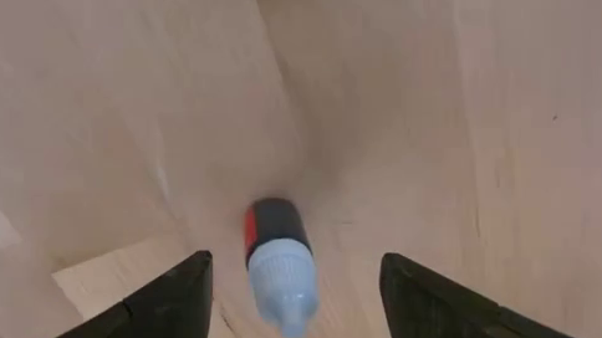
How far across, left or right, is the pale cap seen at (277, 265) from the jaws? Left: 0.7 centimeters.
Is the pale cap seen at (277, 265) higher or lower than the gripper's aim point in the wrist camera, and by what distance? Up: 0.9 centimeters.
